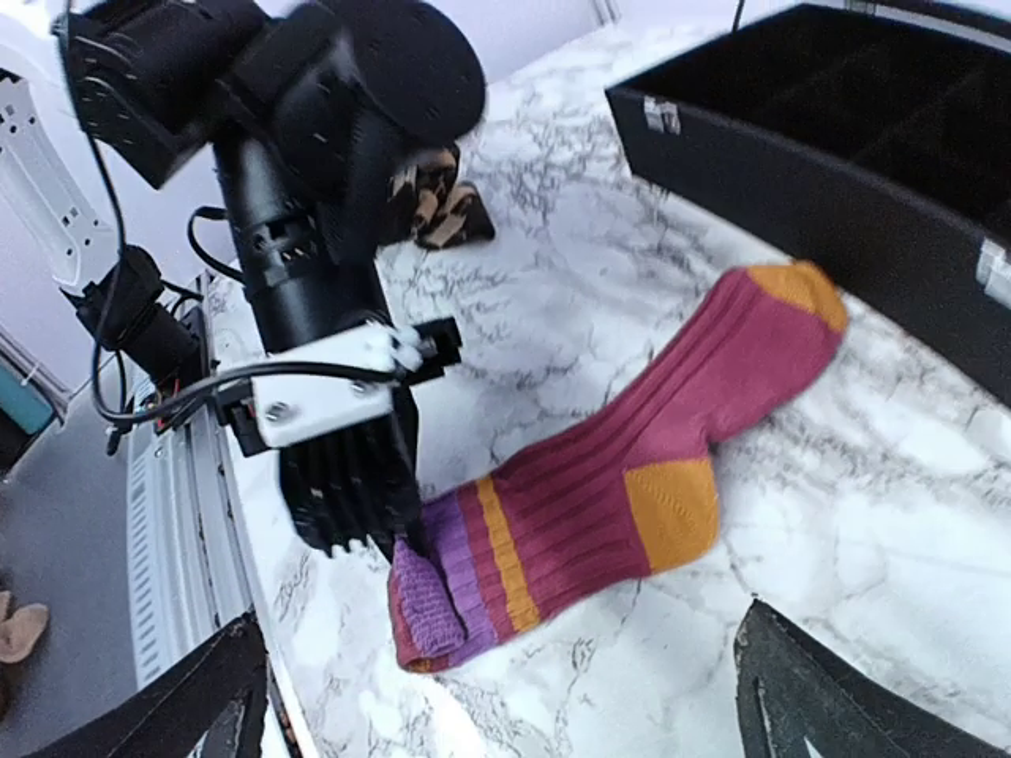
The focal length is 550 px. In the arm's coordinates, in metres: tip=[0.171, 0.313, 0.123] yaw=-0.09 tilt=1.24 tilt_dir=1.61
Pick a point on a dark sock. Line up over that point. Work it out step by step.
Dark sock: pixel (435, 206)
Spot straight below the gripper: (612, 717)
Gap right in the image ≈ -0.089 m
Gap up in the image ≈ 0.394 m
Image right, in the arm's axes = (cos(yaw), sin(yaw)) = (cos(-0.09), sin(-0.09)) = (0.996, -0.090)
Image up, in the arm's axes = (-sin(yaw), cos(yaw)) = (0.090, 0.996)
Move = gap right × image right + gap up × image up = -0.089 × (0.996, -0.090) + 0.394 × (0.090, 0.996) = (-0.053, 0.400) m
Goal = tip + move = (0.171, 0.313) + (-0.053, 0.400) = (0.118, 0.713) m
Length of the move = √((-0.053)² + 0.400²) = 0.403 m
Lined up to begin with (within 0.02 m)? 0.403 ≥ 0.02, so no
